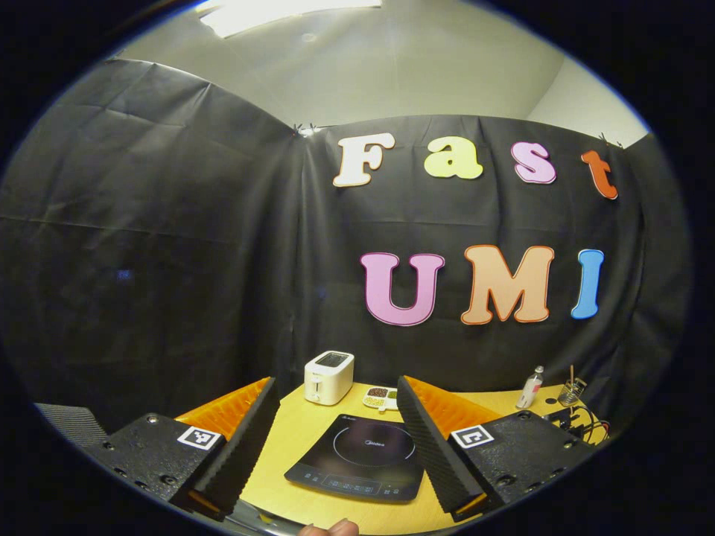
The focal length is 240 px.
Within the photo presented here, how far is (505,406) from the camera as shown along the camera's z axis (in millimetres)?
575

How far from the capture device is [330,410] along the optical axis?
0.638 metres

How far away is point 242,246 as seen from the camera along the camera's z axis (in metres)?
0.744

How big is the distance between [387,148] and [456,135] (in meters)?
0.299

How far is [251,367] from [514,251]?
1.089 metres

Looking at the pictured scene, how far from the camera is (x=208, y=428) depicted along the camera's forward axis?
67mm

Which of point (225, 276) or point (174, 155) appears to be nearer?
point (174, 155)

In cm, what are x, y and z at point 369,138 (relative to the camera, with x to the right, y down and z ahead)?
(6.1, -63.8, 89.8)

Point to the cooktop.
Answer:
[360, 458]

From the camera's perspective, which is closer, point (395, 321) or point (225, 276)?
point (225, 276)

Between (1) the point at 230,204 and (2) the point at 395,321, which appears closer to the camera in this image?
(1) the point at 230,204

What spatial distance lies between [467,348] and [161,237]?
1.031 meters

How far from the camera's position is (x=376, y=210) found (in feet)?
2.899

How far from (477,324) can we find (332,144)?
1.044 meters

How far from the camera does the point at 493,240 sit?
734mm

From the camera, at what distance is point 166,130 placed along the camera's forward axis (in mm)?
373

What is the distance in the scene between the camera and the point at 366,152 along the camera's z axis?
2.957 feet

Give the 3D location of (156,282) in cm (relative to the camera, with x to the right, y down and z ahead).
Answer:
(-49.8, 4.0, 43.9)
